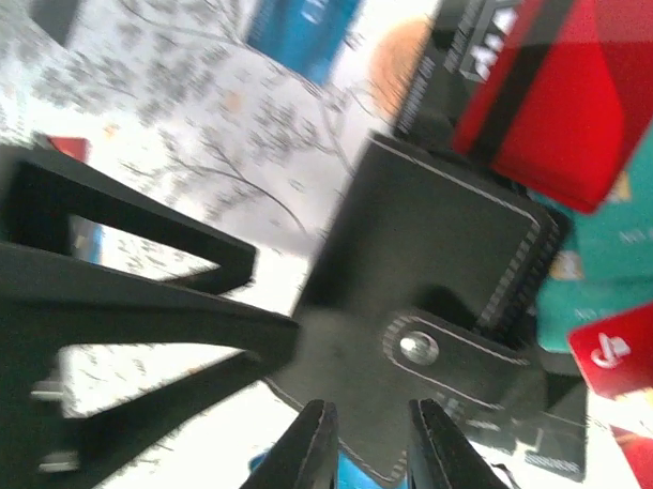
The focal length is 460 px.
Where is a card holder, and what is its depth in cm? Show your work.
Position in the image: (431, 266)
Endpoints: (367, 472), (495, 185)
Size in the image = √((495 − 367)² + (472 − 185)²) = 314 px
True size ≈ 10.6 cm
Depth = focal length × true size / size in the image = 460 × 10.6 / 314 = 15.5 cm
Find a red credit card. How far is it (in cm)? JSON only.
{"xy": [595, 56], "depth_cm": 13.8}
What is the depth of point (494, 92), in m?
0.153
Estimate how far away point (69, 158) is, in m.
0.145
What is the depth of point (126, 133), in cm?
25.6
